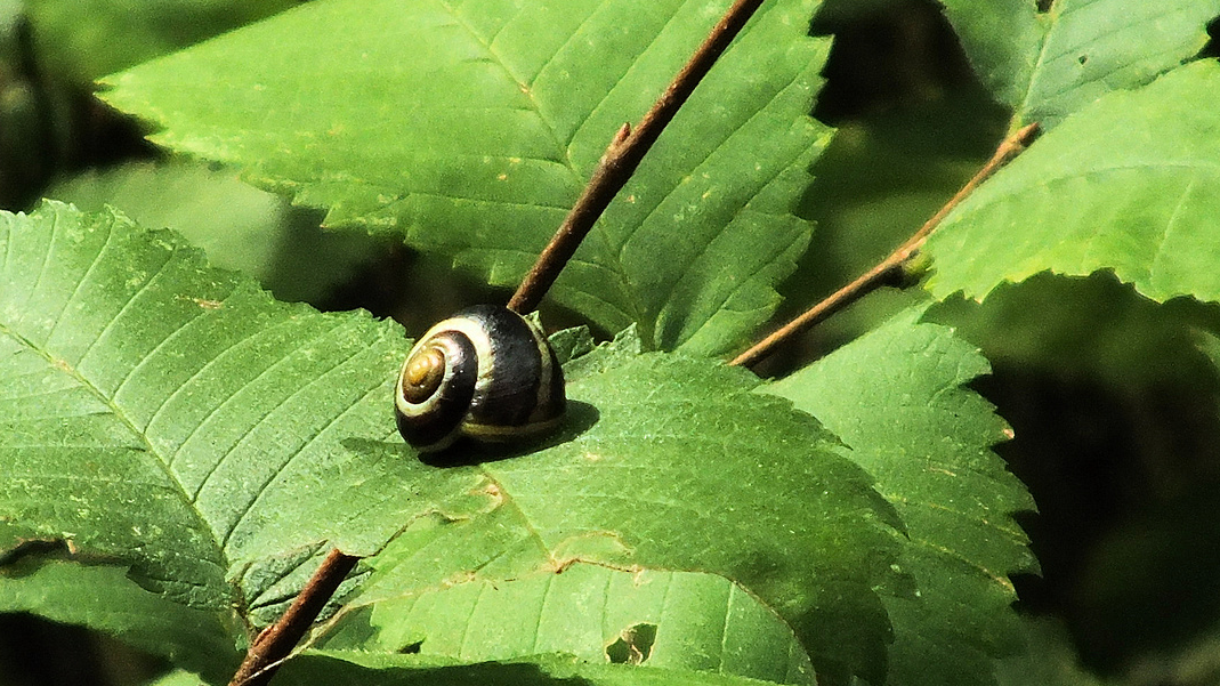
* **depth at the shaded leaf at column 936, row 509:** 283 mm
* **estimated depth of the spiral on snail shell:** 264 mm
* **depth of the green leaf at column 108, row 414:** 257 mm
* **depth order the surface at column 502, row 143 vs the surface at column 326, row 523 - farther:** the surface at column 502, row 143
